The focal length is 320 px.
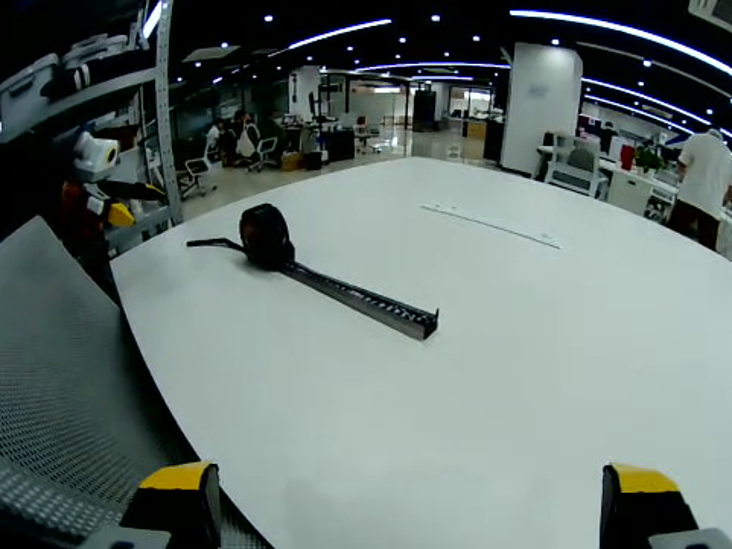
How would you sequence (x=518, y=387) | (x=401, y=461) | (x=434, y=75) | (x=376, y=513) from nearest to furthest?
(x=376, y=513), (x=401, y=461), (x=518, y=387), (x=434, y=75)

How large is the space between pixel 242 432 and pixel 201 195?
467.2 centimetres

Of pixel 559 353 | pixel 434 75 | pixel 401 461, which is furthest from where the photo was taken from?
pixel 434 75

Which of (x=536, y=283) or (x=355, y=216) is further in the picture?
(x=355, y=216)

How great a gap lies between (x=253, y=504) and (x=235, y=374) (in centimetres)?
13.5

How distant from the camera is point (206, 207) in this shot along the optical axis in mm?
3508

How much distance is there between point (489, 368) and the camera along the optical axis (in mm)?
277

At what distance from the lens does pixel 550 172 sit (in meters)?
2.56

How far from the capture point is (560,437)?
20.1 centimetres

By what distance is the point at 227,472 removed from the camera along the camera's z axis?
0.19 metres

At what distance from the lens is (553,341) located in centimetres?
30.5

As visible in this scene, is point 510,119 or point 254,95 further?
point 254,95

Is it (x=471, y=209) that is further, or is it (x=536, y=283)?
(x=471, y=209)

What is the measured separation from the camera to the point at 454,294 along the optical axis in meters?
0.39

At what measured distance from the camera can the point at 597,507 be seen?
14.1cm

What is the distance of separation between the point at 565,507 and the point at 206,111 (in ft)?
23.71

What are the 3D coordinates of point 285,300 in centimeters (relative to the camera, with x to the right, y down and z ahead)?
(-10.0, 3.0, 39.1)

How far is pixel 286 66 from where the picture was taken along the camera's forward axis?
5754 millimetres

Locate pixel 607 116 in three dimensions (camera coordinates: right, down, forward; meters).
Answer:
(4.586, -3.397, 4.511)

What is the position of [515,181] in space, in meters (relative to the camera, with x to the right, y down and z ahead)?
(0.513, -0.343, 1.025)

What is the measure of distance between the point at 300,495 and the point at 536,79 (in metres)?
6.12

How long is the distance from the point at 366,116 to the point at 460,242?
603.9 cm

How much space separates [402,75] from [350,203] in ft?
22.10
